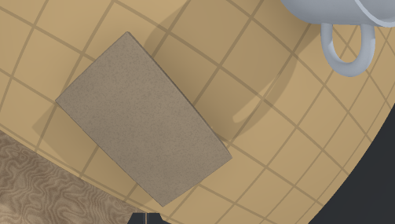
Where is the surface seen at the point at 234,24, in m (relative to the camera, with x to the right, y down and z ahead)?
(0.030, -0.066, 0.183)

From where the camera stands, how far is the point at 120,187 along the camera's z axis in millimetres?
206

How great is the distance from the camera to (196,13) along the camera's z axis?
176 millimetres

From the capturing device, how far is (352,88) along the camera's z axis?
0.220m

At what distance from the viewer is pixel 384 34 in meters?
0.212

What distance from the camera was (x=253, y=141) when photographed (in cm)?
21.5

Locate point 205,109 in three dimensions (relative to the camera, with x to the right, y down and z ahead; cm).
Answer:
(0.7, -0.2, 19.9)

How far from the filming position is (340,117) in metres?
0.227

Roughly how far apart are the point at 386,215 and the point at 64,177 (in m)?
0.781

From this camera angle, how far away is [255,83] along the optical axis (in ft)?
0.656

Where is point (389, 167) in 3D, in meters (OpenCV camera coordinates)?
(0.481, 0.125, 0.488)

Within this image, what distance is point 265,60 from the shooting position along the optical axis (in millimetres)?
196

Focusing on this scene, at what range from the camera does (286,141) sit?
22.2 centimetres
